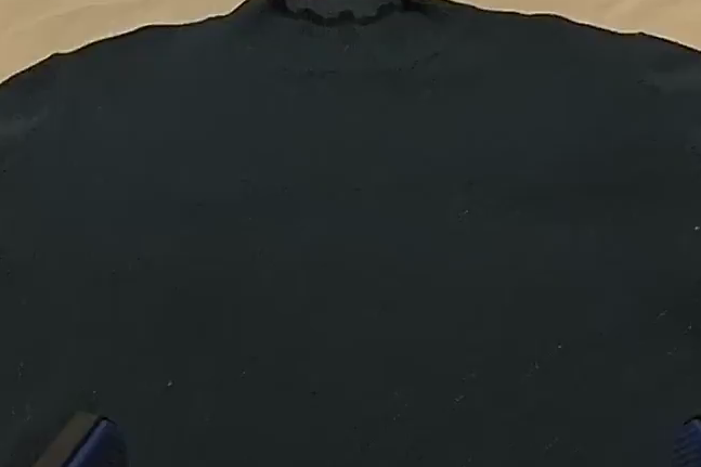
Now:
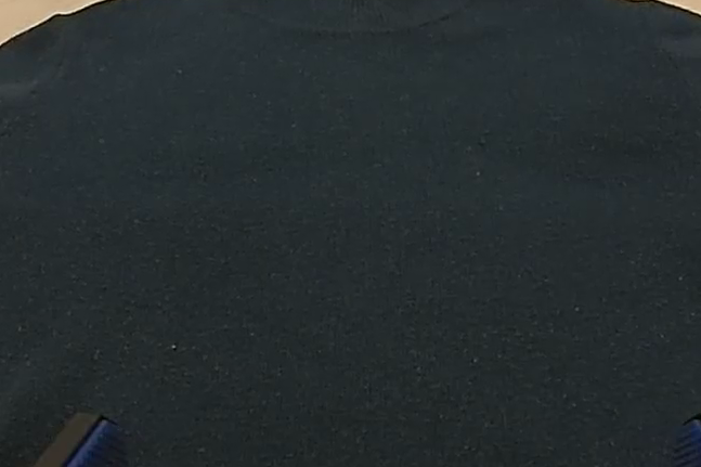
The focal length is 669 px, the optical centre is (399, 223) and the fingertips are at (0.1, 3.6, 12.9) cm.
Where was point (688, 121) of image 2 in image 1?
[673, 157]
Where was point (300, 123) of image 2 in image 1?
[294, 165]
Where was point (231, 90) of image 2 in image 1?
[226, 131]
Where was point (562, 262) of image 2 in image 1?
[548, 301]
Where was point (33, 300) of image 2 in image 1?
[35, 338]
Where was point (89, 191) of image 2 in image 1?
[89, 231]
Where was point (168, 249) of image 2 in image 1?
[167, 288]
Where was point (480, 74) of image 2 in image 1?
[469, 113]
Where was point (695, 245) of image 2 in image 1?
[678, 282]
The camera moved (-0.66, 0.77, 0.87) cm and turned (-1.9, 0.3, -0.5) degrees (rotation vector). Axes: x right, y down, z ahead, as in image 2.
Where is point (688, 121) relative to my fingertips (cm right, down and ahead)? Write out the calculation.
Match in image 1: (673, 157)
Lens distortion: too large to triangulate
Estimated depth: about 32.0 cm
Right of the camera: about 15.0 cm
Down from the camera: about -5.3 cm
Offset = (right, down, depth) - fingertips = (15.0, -5.3, 32.0) - (0.1, 3.6, 12.9) = (14.9, -8.9, 19.1) cm
Between the fingers? no
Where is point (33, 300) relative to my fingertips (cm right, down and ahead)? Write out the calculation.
Match in image 1: (35, 338)
Lens distortion: too large to triangulate
Estimated depth: about 26.3 cm
Right of the camera: about -16.2 cm
Down from the camera: about 3.4 cm
Offset = (right, down, depth) - fingertips = (-16.2, 3.4, 26.3) - (0.1, 3.6, 12.9) = (-16.3, -0.2, 13.4) cm
Between the fingers? no
